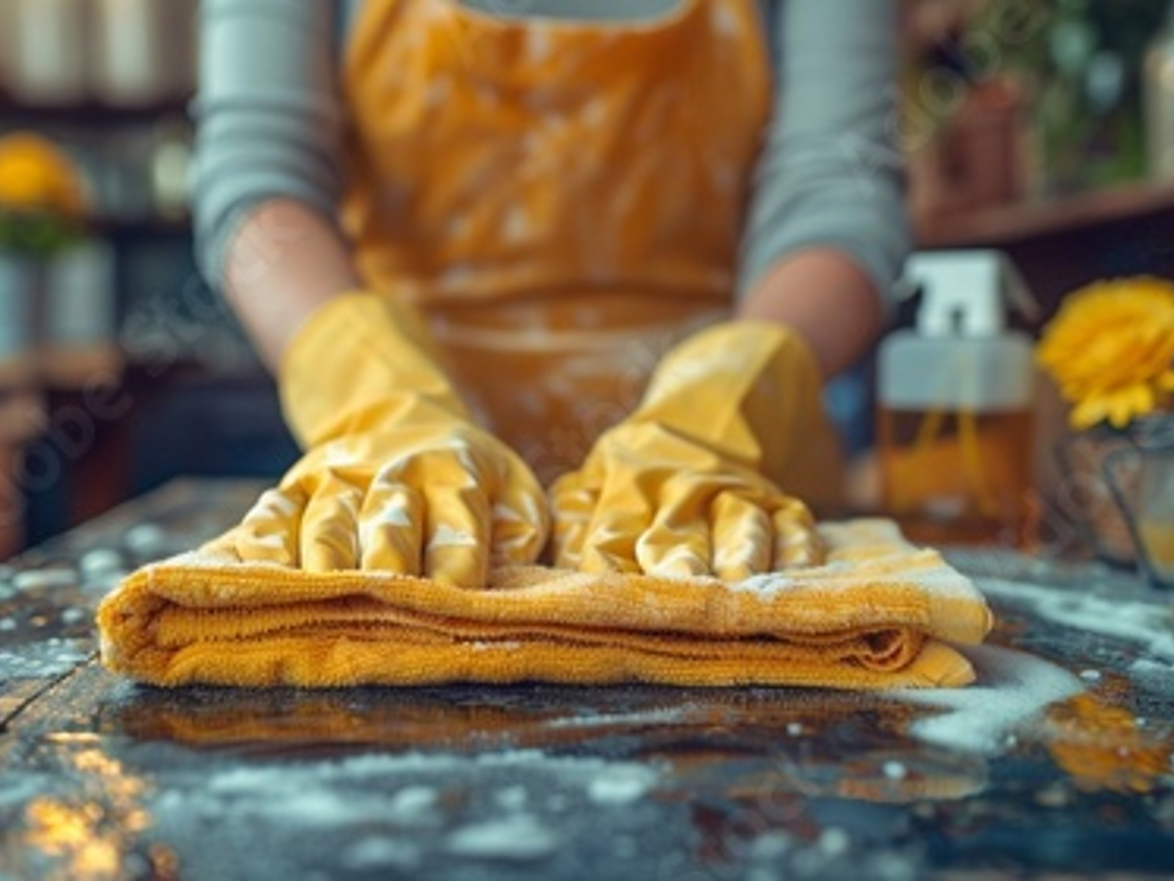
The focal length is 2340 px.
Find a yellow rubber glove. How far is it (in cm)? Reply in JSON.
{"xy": [388, 460], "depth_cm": 104.0}
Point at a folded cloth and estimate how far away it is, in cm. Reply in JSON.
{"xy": [552, 621], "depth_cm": 92.4}
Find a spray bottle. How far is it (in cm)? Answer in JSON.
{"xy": [958, 407], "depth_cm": 135.5}
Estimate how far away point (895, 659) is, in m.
0.926
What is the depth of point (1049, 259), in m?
2.223
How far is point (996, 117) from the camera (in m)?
2.538
